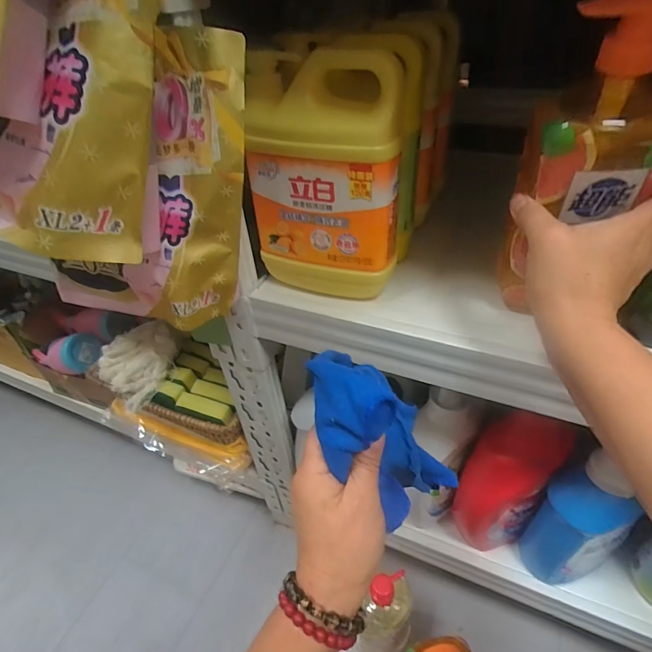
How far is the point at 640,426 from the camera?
24.4 centimetres

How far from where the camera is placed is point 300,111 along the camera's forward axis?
357 millimetres

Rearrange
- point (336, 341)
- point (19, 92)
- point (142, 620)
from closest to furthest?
1. point (19, 92)
2. point (336, 341)
3. point (142, 620)

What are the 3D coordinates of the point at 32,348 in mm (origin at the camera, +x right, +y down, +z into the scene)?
(-672, 52, 966)

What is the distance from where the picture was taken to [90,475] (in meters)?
1.01

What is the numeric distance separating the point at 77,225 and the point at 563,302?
324 millimetres

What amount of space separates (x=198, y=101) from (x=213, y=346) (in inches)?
12.50

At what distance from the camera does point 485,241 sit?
1.751 feet

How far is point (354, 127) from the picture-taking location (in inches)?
13.65

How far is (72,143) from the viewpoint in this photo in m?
0.26

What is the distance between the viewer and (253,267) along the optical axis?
1.566ft

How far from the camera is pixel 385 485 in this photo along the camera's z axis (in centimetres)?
32.0

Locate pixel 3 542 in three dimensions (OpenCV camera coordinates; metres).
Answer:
(-0.693, 0.465, 0.907)

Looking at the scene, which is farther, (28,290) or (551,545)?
(28,290)

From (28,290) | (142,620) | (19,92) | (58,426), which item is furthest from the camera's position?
(58,426)

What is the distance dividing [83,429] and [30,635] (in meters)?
0.44

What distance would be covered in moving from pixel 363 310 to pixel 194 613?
0.75 m

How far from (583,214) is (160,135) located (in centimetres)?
33.0

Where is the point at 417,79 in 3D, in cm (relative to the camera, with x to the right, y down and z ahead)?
(8.3, -22.3, 38.2)

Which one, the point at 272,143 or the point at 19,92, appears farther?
the point at 272,143

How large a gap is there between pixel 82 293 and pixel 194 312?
122 millimetres

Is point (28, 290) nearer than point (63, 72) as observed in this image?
No

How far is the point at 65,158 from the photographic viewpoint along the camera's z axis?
257 millimetres
